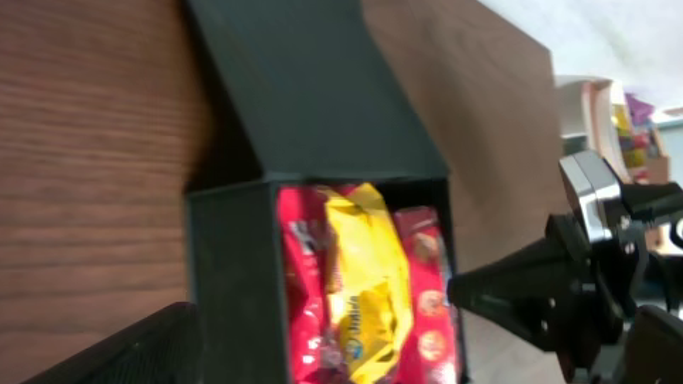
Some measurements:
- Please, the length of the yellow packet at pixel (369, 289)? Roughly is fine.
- 120 mm.
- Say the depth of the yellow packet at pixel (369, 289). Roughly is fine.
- 275 mm.
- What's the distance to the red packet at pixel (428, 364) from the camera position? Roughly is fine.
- 334 mm.
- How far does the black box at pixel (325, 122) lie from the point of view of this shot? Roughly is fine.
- 309 mm.
